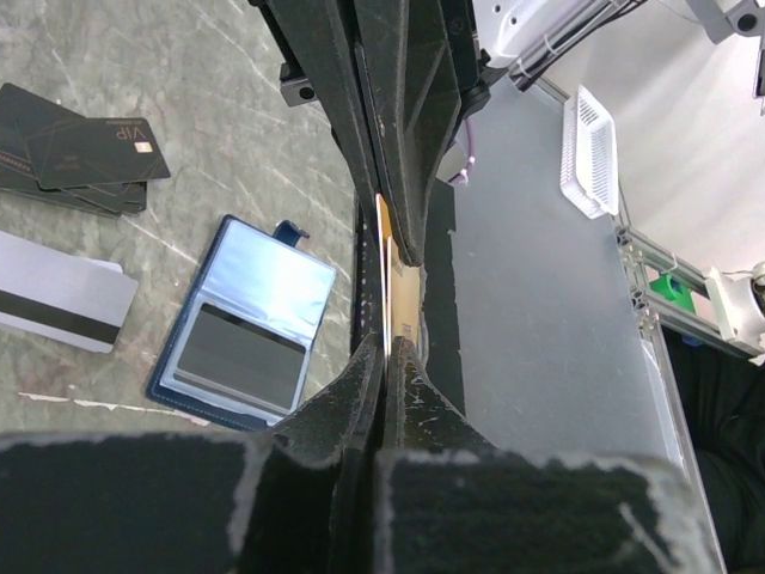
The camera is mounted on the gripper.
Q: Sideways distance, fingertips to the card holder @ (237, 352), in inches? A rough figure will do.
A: left by 5 inches
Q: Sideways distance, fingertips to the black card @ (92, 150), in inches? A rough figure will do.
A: left by 9 inches
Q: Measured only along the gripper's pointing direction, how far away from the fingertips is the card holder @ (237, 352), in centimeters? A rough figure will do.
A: 12 centimeters
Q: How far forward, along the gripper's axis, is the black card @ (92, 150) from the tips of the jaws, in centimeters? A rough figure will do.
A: 22 centimeters
